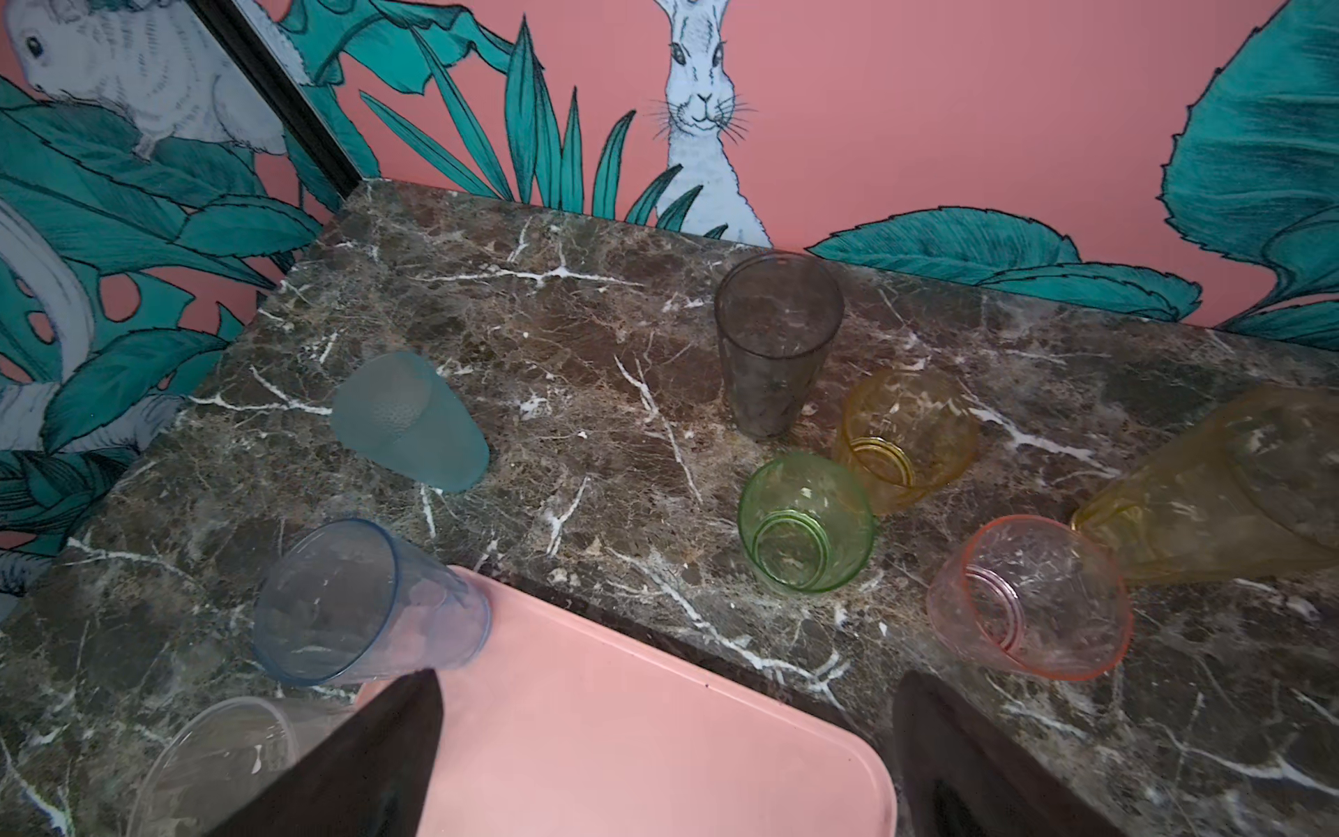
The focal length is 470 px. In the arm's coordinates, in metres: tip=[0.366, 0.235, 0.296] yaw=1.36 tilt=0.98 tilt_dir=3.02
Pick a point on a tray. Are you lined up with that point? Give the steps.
Tray: at (597, 739)
Spot straight below the gripper: (712, 710)
Error right in the image ≈ -0.083 m
Error up in the image ≈ -0.017 m
Image right, in the arm's axes = (cos(yaw), sin(yaw)) = (cos(1.36), sin(1.36)) = (0.209, 0.978)
Image up, in the arm's axes = (-sin(yaw), cos(yaw)) = (-0.978, 0.209)
Move = error right × image right + error up × image up = -0.083 × (0.209, 0.978) + (-0.017) × (-0.978, 0.209) = (-0.001, -0.085) m
New position = tip + move = (0.366, 0.235) + (-0.001, -0.085) = (0.365, 0.150) m
Distance to move = √((-0.001)² + (-0.085)²) = 0.085 m
Lined up (within 0.02 m)? 0.085 ≥ 0.02, so no
